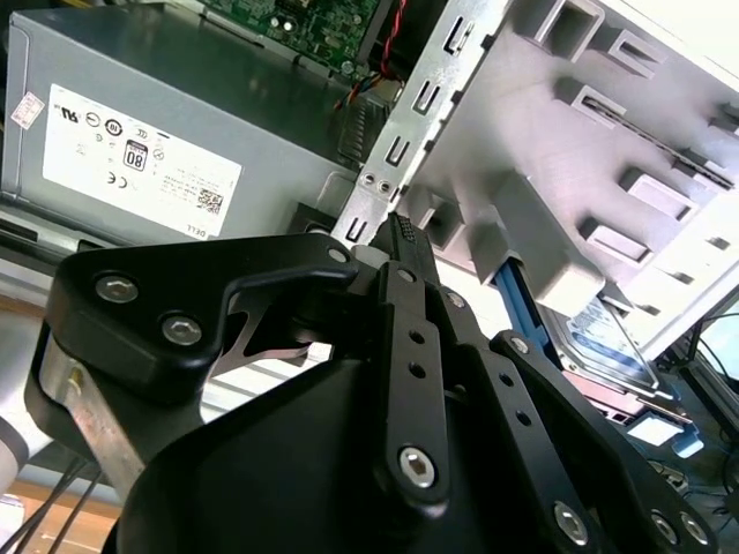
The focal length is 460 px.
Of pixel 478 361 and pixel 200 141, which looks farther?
pixel 200 141

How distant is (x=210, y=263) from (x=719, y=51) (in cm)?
37.2

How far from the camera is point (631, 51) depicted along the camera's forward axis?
0.285 m

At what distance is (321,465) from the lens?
6.6 cm

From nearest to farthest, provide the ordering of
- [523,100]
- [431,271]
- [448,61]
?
[431,271] → [448,61] → [523,100]

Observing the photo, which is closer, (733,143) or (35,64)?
(35,64)

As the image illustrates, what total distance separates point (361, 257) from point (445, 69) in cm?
7.6

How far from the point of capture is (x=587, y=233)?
36.3cm

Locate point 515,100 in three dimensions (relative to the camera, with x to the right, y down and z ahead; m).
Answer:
(0.104, -0.122, 0.320)

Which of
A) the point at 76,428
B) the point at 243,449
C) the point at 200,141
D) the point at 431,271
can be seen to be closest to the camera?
the point at 243,449

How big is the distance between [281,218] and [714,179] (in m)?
0.312

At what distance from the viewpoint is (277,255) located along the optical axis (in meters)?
0.103

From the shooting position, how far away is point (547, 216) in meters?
0.280

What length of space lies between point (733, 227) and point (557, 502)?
1.381 feet

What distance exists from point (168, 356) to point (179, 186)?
0.146 metres

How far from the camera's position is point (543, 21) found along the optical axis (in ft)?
0.854

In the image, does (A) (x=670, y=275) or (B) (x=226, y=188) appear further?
(A) (x=670, y=275)

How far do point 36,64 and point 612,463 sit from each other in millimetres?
224

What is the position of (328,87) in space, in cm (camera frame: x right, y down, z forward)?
(-2.6, -12.2, 29.6)

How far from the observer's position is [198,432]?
6.4cm

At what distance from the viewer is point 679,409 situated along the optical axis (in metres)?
0.281

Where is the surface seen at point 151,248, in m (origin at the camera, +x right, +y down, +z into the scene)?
(-0.041, -0.005, 0.086)

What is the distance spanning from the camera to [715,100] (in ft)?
1.034
